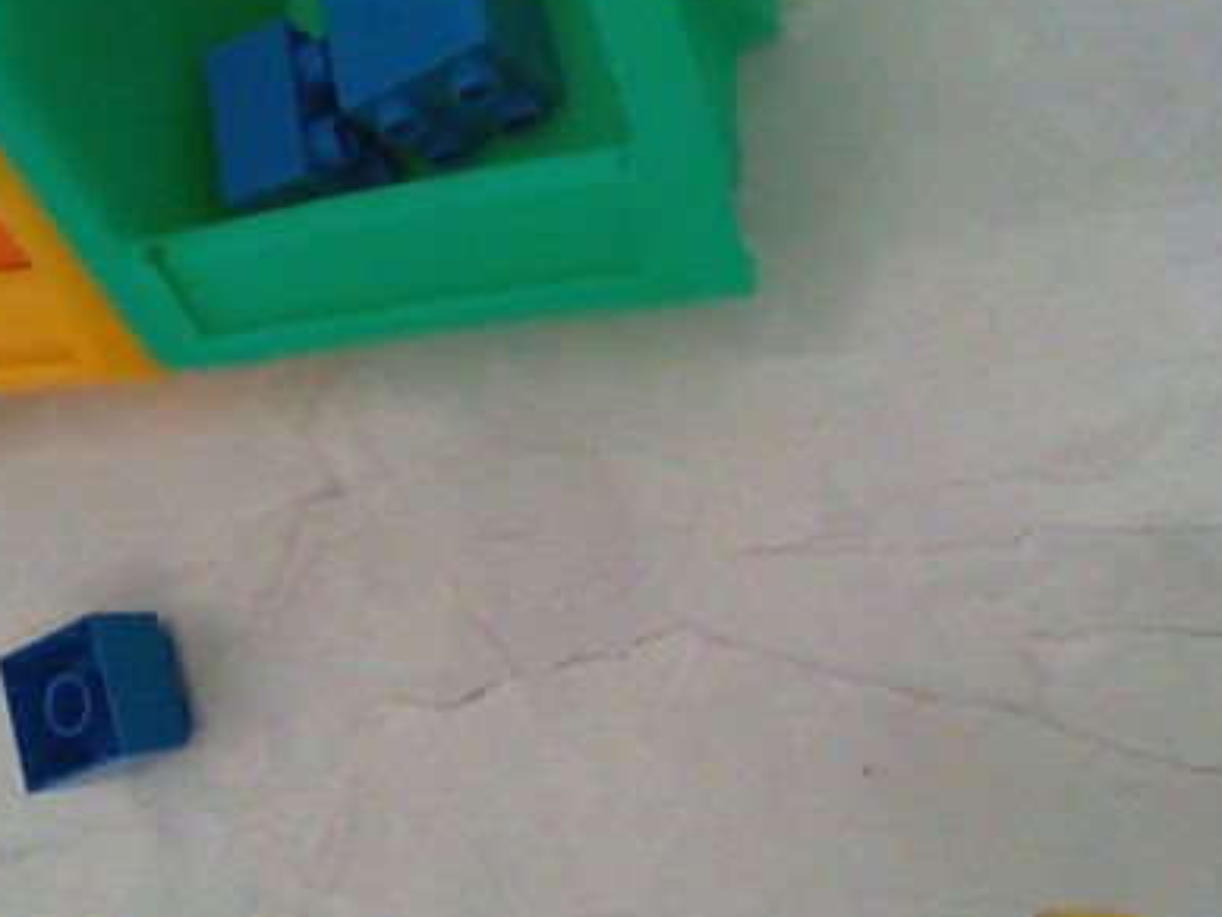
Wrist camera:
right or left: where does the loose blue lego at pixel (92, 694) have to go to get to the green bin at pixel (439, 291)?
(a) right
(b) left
a

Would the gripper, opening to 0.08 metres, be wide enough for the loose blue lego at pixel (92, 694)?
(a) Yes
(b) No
a

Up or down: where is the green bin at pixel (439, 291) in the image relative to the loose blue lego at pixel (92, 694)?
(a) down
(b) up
b

